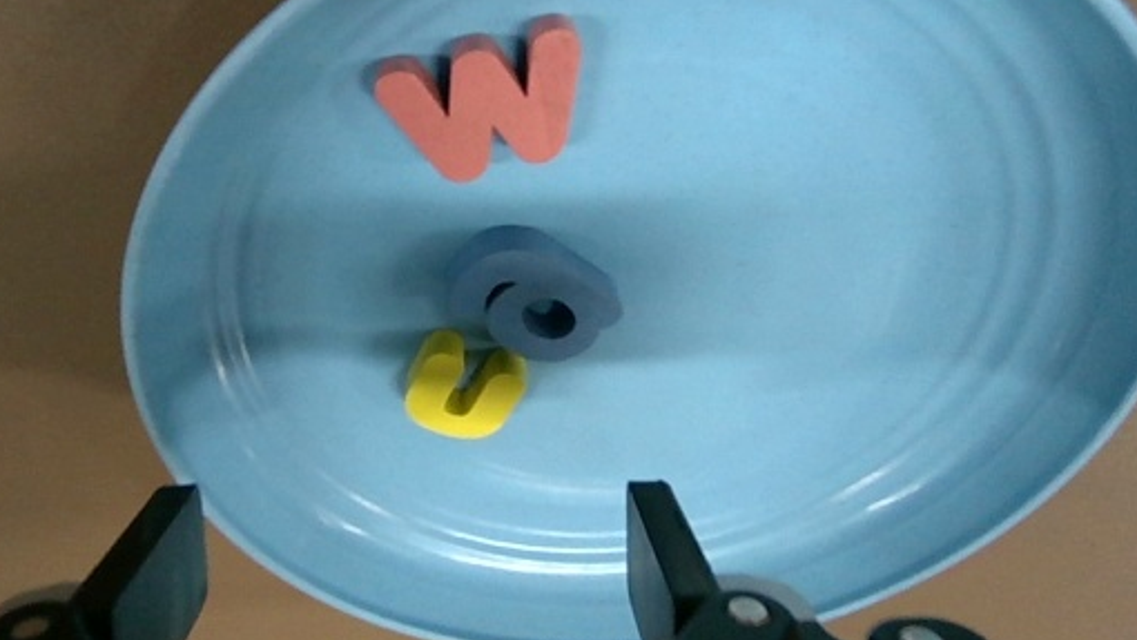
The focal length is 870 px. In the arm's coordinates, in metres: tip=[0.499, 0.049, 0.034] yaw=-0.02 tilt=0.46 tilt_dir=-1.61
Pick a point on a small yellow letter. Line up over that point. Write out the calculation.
Small yellow letter: at (467, 395)
Spot straight below the gripper: (422, 400)
Offset right in the image ~ 0.009 m
Offset up in the image ~ -0.003 m
Image right, in the arm's axes = (cos(yaw), sin(yaw)) = (cos(-0.02), sin(-0.02)) = (1.000, -0.020)
Image up, in the arm's axes = (-sin(yaw), cos(yaw)) = (0.020, 1.000)
Move = offset right * image right + offset up * image up = 0.009 * (1.000, -0.020) + (-0.003) * (0.020, 1.000) = (0.009, -0.003) m
Target = tip + move = (0.499, 0.049) + (0.009, -0.003) = (0.508, 0.046) m
Distance to move = sqrt(0.009**2 + (-0.003)**2) = 0.009 m
Lined up before the move (within 0.02 m)? 0.009 < 0.02, so yes
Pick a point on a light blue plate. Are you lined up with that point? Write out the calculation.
Light blue plate: at (915, 393)
Spot straight below the gripper: (422, 400)
Offset right in the image ~ 0.111 m
Offset up in the image ~ -0.006 m
Image right, in the arm's axes = (cos(yaw), sin(yaw)) = (cos(-0.02), sin(-0.02)) = (1.000, -0.020)
Image up, in the arm's axes = (-sin(yaw), cos(yaw)) = (0.020, 1.000)
Move = offset right * image right + offset up * image up = 0.111 * (1.000, -0.020) + (-0.006) * (0.020, 1.000) = (0.111, -0.008) m
Target = tip + move = (0.499, 0.049) + (0.111, -0.008) = (0.610, 0.041) m
Distance to move = sqrt(0.111**2 + (-0.008)**2) = 0.111 m
Lined up (within 0.02 m)? 0.111 >= 0.02, so no
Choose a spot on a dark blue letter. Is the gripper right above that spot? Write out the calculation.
Dark blue letter: at (529, 297)
Spot straight below the gripper: (422, 400)
Offset right in the image ~ 0.022 m
Offset up in the image ~ 0.028 m
Image right, in the arm's axes = (cos(yaw), sin(yaw)) = (cos(-0.02), sin(-0.02)) = (1.000, -0.020)
Image up, in the arm's axes = (-sin(yaw), cos(yaw)) = (0.020, 1.000)
Move = offset right * image right + offset up * image up = 0.022 * (1.000, -0.020) + 0.028 * (0.020, 1.000) = (0.023, 0.028) m
Target = tip + move = (0.499, 0.049) + (0.023, 0.028) = (0.522, 0.077) m
Distance to move = sqrt(0.023**2 + 0.028**2) = 0.036 m
Lined up (within 0.02 m)? 0.036 >= 0.02, so no
